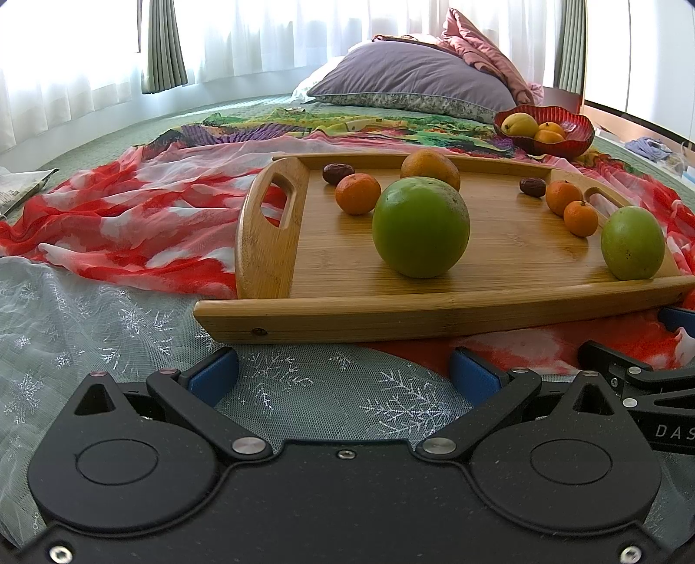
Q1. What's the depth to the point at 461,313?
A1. ~14.6 centimeters

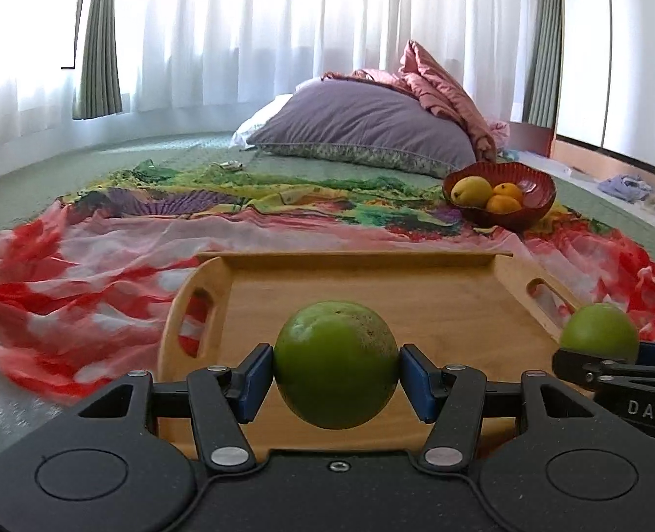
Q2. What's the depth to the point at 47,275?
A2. ~33.8 centimeters

